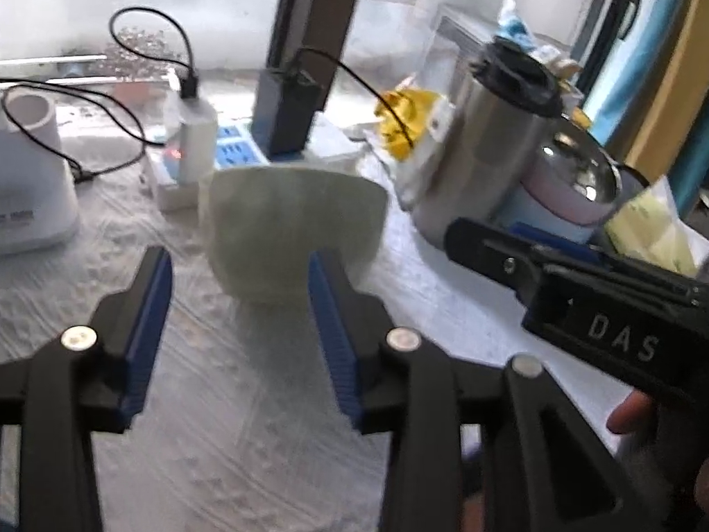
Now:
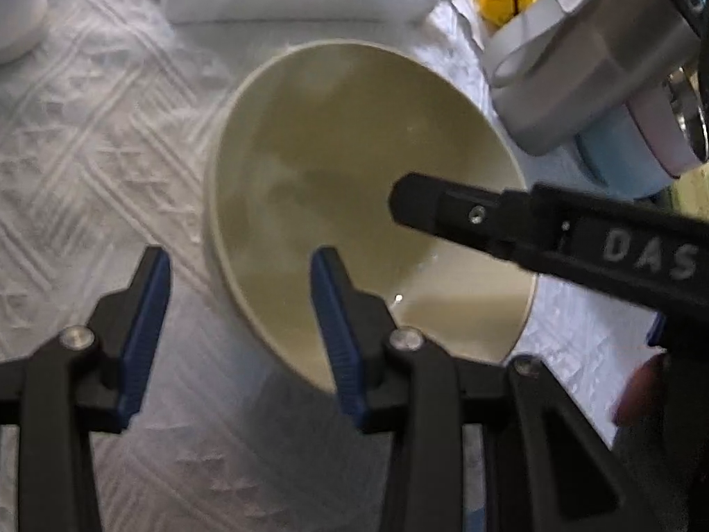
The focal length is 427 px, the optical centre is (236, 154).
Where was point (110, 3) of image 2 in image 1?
[119, 201]
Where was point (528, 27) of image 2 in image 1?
[416, 160]
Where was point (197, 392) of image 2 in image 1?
[199, 434]
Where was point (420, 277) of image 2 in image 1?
hidden
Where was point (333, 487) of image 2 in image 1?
[306, 498]
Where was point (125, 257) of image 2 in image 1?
hidden
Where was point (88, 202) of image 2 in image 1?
hidden
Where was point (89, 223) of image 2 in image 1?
hidden
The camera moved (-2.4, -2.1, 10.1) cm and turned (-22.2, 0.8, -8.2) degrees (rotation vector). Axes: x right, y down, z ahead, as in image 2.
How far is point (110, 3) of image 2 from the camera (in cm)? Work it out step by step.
In image 1: (119, 201)
Lens distortion: too large to triangulate
Depth: about 20.3 cm
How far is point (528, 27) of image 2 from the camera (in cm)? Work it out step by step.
In image 1: (416, 160)
Lens distortion: too large to triangulate
Depth: about 19.4 cm
